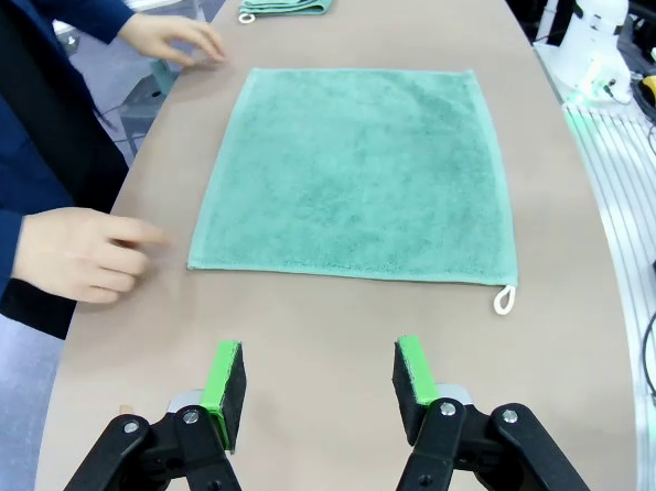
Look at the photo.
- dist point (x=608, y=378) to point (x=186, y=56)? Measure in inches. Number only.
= 27.4
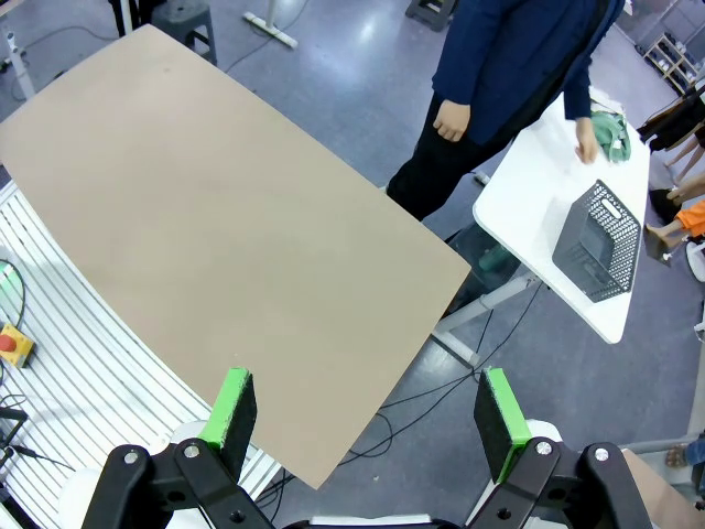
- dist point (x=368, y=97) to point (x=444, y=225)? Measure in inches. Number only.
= 36.6
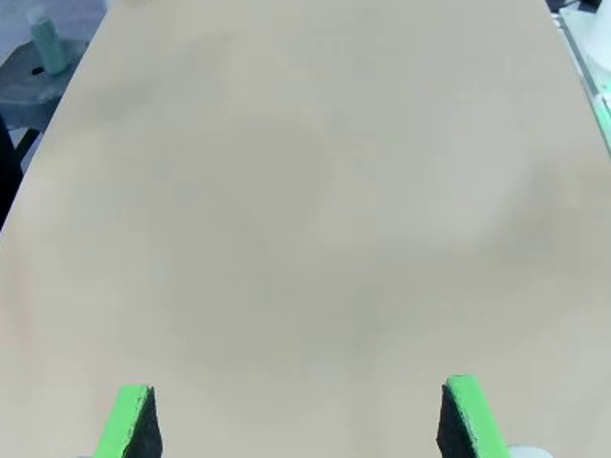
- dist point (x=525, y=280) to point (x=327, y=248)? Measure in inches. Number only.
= 6.7
